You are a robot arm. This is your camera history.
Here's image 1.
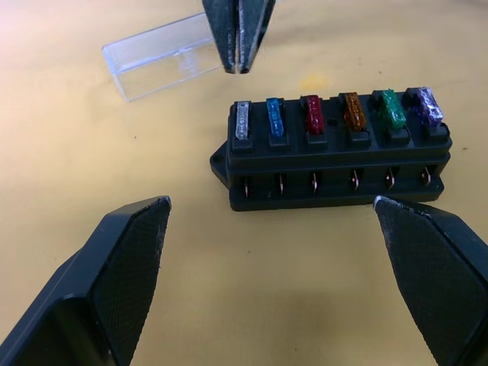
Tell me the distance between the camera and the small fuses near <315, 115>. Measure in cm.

12.9 centimeters

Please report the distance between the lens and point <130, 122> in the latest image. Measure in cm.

17.7 centimeters

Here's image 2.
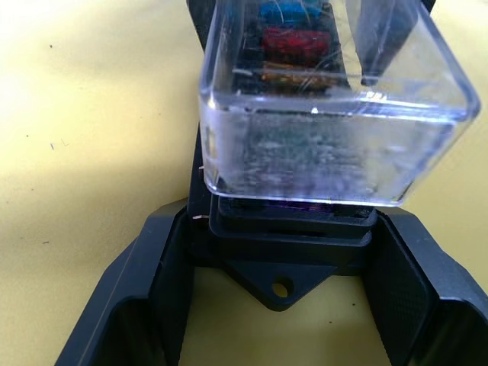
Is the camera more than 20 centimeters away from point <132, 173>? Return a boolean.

False

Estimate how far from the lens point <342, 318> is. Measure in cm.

8.5 centimeters

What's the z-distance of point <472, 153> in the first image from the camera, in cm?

15.4 centimeters

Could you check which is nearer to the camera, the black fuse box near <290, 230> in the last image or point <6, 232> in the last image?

The black fuse box near <290, 230> in the last image

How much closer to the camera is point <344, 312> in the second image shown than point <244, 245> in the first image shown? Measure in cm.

4.7 centimeters

